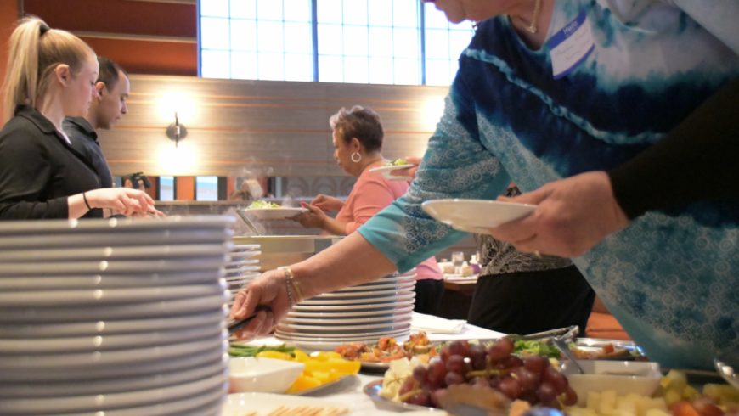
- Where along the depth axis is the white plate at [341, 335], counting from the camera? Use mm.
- It's about 1562 millimetres away.
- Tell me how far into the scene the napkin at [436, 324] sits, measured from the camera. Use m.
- It's about 1.794 metres away.
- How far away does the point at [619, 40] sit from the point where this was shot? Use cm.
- 119.2 centimetres or so.
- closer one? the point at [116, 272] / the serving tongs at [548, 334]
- It looks like the point at [116, 272] is nearer.
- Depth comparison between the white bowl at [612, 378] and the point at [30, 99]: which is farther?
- I think the point at [30, 99].
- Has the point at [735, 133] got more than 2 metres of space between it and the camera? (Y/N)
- N.
